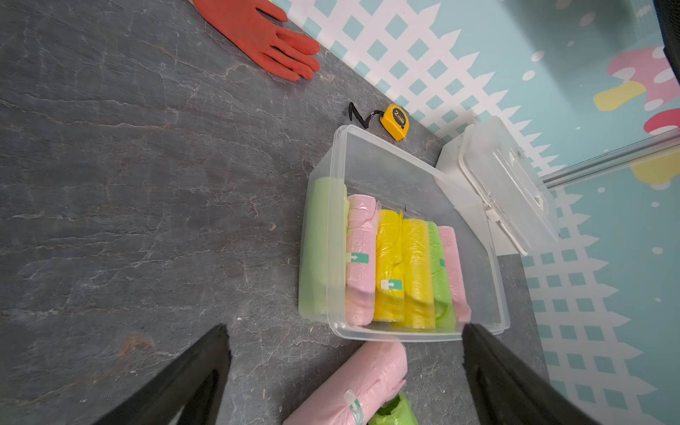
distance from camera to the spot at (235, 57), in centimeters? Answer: 30.6
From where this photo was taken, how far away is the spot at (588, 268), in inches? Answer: 24.5
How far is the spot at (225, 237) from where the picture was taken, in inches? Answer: 9.2
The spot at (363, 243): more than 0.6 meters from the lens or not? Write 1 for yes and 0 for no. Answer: 0
